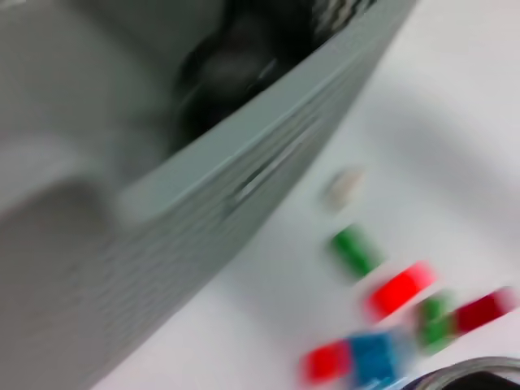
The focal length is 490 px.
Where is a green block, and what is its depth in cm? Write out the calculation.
Location: (360, 256)
Edge pixels: (340, 231), (371, 270)
Size in pixels = sqrt((371 - 340)^2 + (270 - 231)^2) = 50 px
Real size ≈ 3.3 cm
Depth = focal length * real size / size in pixels = 490 * 3.3 / 50 = 32.3 cm
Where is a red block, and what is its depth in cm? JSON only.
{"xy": [412, 280], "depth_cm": 33.7}
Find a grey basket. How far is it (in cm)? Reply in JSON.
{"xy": [103, 259], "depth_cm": 13.9}
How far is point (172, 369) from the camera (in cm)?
26.3
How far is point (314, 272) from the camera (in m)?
0.321
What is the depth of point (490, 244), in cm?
37.8
